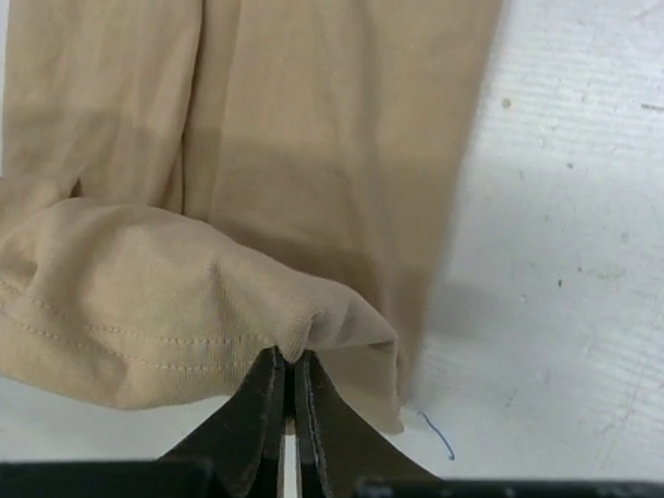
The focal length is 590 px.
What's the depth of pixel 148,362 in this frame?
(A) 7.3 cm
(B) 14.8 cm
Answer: (B)
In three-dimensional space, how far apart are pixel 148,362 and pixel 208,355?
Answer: 1.6 cm
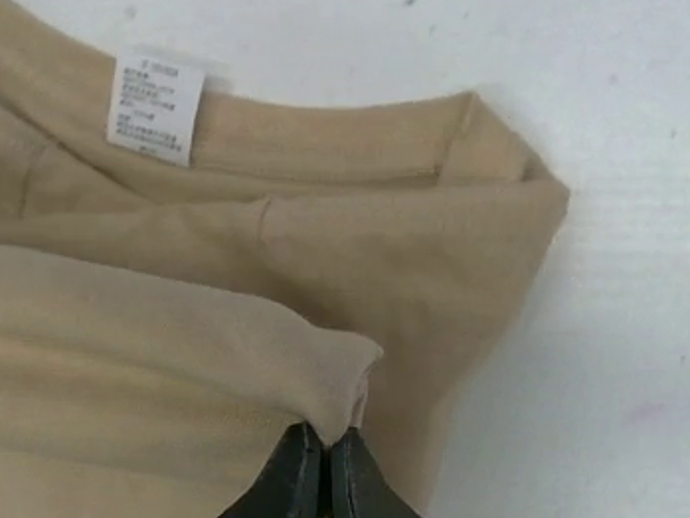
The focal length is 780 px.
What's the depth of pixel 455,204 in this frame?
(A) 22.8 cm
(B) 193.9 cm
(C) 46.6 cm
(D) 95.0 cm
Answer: (A)
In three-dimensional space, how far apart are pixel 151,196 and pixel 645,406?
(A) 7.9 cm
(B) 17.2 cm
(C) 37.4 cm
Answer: (B)
